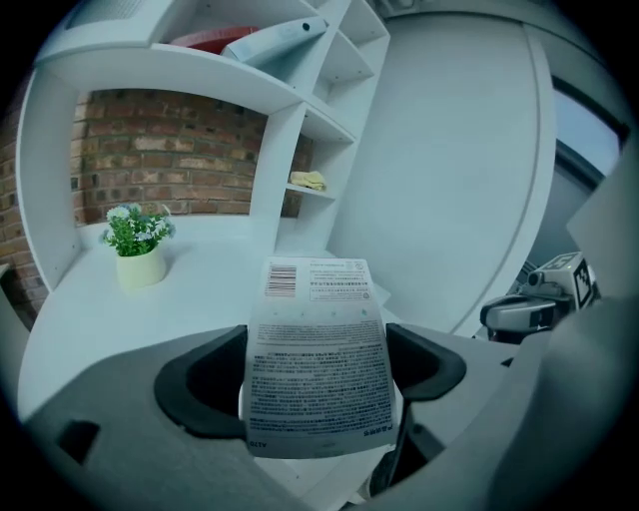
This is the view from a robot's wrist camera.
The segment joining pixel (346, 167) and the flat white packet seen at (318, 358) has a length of 65cm.
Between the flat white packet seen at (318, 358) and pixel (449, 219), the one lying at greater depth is pixel (449, 219).
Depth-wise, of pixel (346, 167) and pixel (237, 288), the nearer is pixel (237, 288).
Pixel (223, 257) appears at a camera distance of 43cm.
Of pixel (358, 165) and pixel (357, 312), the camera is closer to pixel (357, 312).
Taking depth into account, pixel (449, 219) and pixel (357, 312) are 76cm apart.
